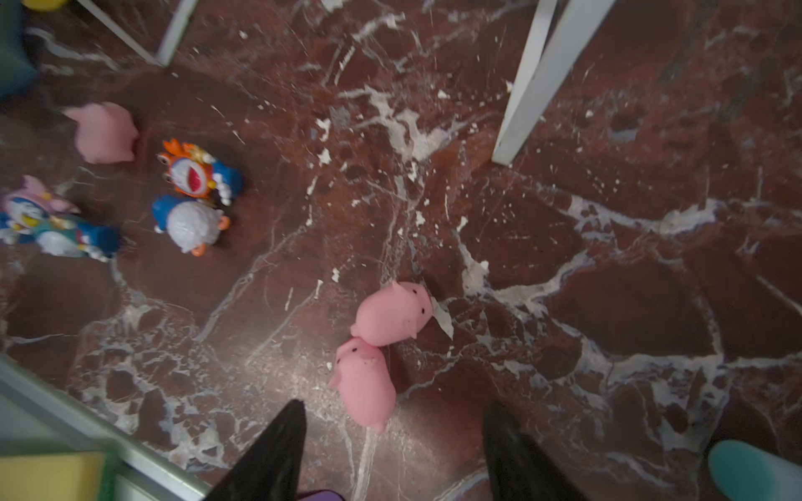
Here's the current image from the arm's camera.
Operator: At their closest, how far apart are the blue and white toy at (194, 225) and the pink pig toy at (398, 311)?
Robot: 11.0 cm.
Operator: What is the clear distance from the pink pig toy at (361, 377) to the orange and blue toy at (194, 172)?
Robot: 12.1 cm.
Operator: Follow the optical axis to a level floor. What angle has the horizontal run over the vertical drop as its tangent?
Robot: 10 degrees.
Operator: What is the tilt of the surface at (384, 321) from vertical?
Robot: 79 degrees.
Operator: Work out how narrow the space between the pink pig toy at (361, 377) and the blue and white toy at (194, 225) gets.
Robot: 11.0 cm.
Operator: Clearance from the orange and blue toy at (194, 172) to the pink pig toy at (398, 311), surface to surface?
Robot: 11.5 cm.
